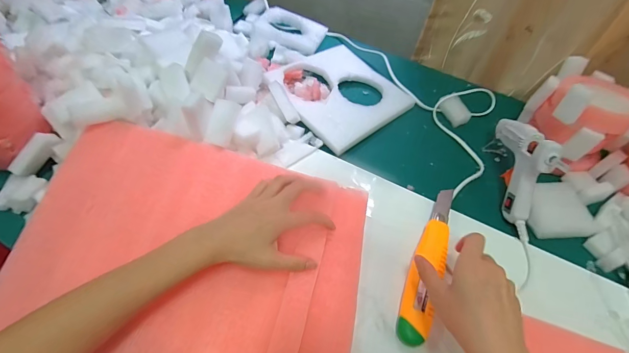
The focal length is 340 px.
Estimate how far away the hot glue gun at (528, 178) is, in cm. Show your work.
Opposite edges: (520, 121), (528, 224)
True span parallel to the image plane ~ 12.8 cm
Span in pixels = sqrt((528 - 520)**2 + (224 - 121)**2) = 103 px
Depth = focal length * true span / span in pixels = 340 * 12.8 / 103 = 42.3 cm
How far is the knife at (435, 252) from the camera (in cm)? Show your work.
Opposite edges: (448, 189), (409, 346)
True span parallel to the image plane ~ 18.0 cm
Span in pixels = sqrt((448 - 409)**2 + (346 - 189)**2) = 162 px
Depth = focal length * true span / span in pixels = 340 * 18.0 / 162 = 37.8 cm
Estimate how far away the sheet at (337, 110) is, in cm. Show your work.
Opposite edges: (266, 73), (414, 103)
True span parallel to the image plane ~ 24.0 cm
Span in pixels = sqrt((414 - 266)**2 + (103 - 73)**2) = 151 px
Depth = focal length * true span / span in pixels = 340 * 24.0 / 151 = 54.0 cm
